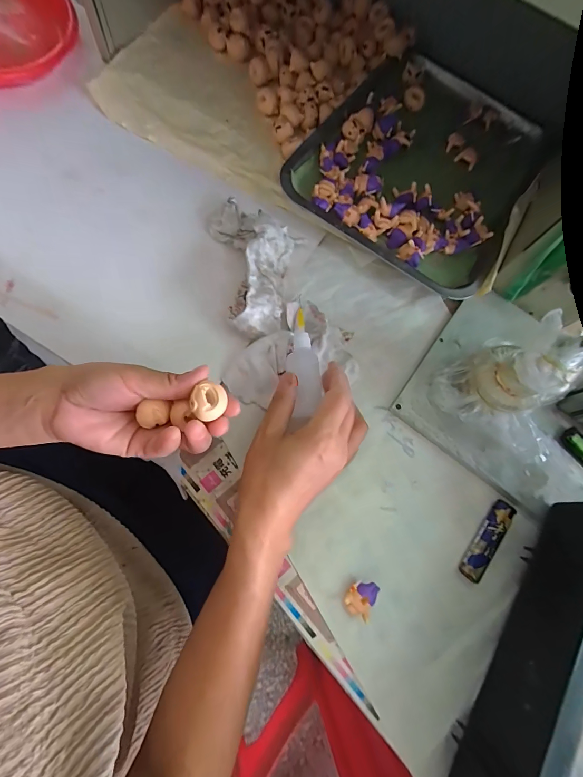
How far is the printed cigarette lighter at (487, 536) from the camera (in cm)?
31.2
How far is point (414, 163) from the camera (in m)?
0.40
